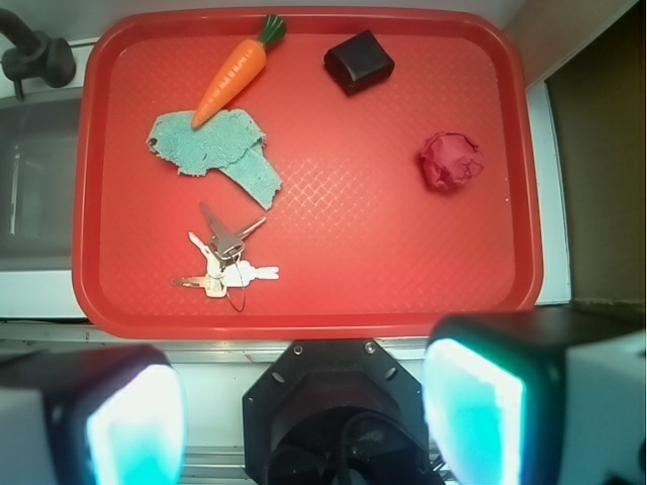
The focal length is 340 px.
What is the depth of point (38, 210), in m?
0.292
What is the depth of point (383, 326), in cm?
27.8
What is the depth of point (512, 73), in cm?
30.4
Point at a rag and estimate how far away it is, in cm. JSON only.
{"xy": [215, 149], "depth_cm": 29.2}
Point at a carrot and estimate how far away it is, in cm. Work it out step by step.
Location: (235, 74)
Edges: (195, 112), (284, 23)
Size in the image = √((284 - 195)² + (112 - 23)²) = 126 px
Actual size ≈ 11.5 cm
Distance from the camera = focal length · actual size / size in the image = 340 · 11.5 / 126 = 31.0 cm
